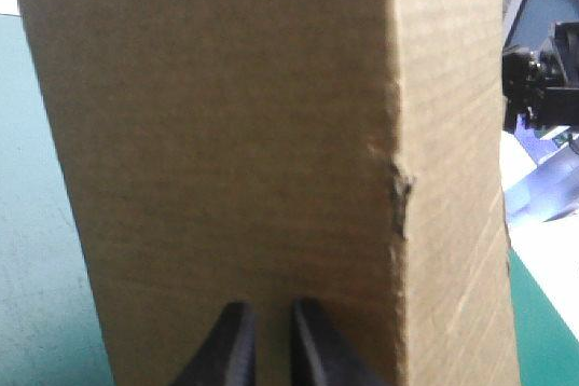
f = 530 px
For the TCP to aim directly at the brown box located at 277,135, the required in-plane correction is 0.001 metres to the right and 0.045 metres up.
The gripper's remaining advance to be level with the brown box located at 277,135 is 0.007 metres.
